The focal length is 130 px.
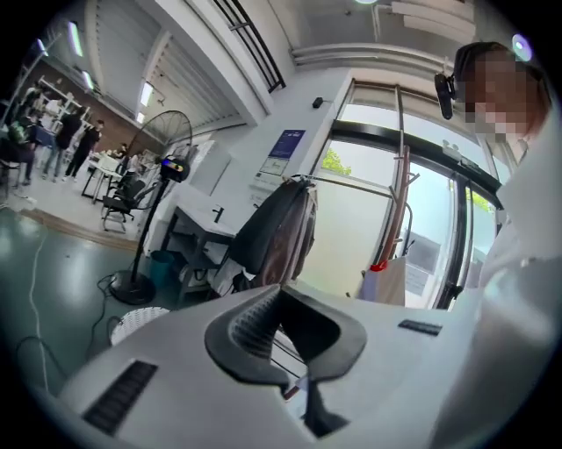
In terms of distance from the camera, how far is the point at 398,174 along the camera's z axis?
3.385 feet

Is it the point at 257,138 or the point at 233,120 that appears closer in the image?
the point at 257,138

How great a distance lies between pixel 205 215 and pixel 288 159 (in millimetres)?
1108

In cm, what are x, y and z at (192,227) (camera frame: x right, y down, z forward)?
(-71.6, 4.9, 100.5)

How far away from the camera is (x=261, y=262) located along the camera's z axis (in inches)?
27.33

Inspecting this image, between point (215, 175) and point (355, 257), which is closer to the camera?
point (355, 257)

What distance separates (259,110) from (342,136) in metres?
1.308

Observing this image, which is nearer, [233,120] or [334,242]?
[334,242]

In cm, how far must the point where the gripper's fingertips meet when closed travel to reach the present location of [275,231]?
62.7

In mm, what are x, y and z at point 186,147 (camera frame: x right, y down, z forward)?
(-1460, -1187, 1714)

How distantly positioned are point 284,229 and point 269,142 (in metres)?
1.299

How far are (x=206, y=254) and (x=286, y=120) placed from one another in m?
1.948

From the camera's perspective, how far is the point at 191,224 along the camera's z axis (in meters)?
1.021

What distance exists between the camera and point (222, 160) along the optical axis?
66.38 inches

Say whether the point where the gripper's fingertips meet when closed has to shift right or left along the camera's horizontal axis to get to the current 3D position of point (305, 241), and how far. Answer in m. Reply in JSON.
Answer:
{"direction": "right", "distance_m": 0.216}

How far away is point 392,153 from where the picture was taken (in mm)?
1209

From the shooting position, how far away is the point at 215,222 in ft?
4.460

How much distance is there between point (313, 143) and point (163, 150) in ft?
20.236

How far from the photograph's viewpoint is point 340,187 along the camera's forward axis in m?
1.365

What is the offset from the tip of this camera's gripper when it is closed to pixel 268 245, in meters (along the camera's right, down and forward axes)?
(-0.061, 0.074, 0.603)

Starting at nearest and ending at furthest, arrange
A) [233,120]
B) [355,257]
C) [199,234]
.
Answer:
[199,234] → [355,257] → [233,120]

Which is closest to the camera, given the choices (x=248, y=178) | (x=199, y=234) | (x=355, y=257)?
(x=199, y=234)

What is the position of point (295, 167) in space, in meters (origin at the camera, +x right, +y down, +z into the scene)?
(0.170, -0.527, 1.237)

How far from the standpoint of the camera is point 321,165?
5.021 ft

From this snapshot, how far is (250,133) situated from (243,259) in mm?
1882

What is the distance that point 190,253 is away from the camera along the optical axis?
3.596 feet

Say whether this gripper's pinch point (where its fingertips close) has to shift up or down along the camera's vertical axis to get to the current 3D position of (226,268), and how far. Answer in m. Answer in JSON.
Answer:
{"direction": "down", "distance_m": 0.272}
